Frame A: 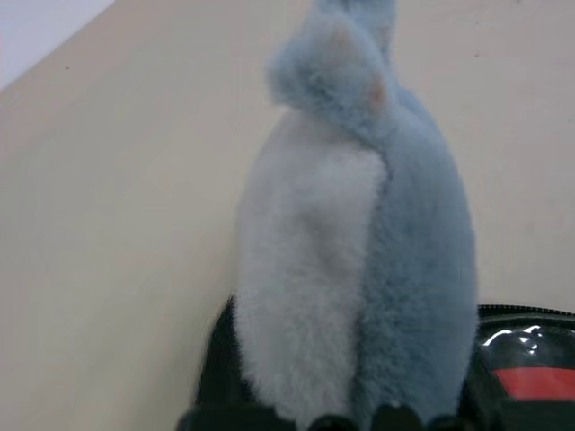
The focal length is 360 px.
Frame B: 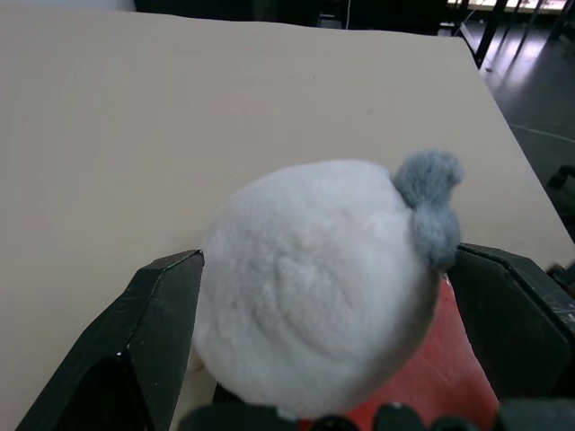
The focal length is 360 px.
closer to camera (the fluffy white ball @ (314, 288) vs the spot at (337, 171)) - the fluffy white ball @ (314, 288)
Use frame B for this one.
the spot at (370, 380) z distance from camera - 8.8 centimeters
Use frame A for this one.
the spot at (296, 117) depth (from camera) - 6.4 centimeters
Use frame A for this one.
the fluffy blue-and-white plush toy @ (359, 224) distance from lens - 5.4 centimeters
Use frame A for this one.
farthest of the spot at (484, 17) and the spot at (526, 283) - the spot at (484, 17)
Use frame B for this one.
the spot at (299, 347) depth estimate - 8.8 centimeters
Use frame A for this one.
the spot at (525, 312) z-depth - 9.4 centimeters
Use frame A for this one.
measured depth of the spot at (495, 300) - 12.6 centimeters
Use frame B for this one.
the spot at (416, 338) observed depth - 9.2 centimeters
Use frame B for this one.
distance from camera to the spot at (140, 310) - 6.7 centimeters
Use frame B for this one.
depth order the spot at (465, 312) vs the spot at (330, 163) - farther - the spot at (330, 163)
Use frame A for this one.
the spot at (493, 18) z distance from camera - 20.9 centimeters
